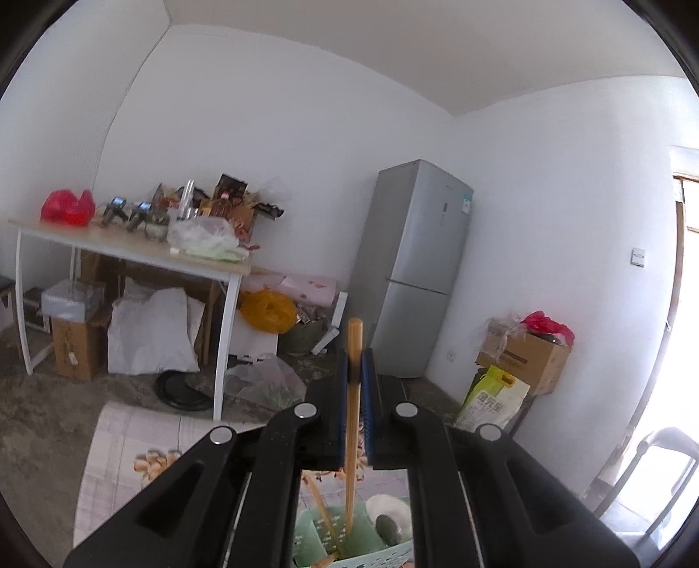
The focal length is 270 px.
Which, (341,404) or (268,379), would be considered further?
(268,379)

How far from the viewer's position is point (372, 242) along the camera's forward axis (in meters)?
2.030

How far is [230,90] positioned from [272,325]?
1871 mm

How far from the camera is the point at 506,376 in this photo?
1.115m

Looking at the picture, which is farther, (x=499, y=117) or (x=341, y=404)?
(x=499, y=117)

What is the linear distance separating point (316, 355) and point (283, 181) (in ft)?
4.432

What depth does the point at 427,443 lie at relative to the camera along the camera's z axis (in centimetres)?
6.3

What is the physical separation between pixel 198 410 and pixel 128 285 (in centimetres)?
75.8

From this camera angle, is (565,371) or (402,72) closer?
(565,371)

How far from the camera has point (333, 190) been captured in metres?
2.032

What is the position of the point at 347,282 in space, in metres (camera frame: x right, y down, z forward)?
(-0.024, -0.096, 2.239)

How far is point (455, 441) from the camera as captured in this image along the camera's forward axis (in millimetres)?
68

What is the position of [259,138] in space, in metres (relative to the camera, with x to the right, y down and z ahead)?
(-0.688, -1.187, 1.719)

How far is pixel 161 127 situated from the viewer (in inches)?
54.99

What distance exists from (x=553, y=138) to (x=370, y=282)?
1788 mm

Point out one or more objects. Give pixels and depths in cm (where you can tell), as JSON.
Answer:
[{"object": "grey fridge", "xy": [415, 267], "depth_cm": 179.2}, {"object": "cluttered side table", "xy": [131, 249], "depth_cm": 63.2}, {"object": "cardboard box", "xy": [524, 354], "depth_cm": 111.4}, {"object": "pale green utensil holder", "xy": [350, 542]}, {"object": "wooden chopstick", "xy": [355, 337], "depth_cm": 13.1}, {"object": "white spoon", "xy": [389, 511], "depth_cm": 17.9}]

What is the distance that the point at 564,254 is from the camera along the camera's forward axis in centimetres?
119.6

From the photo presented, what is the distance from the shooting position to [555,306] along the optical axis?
1217mm
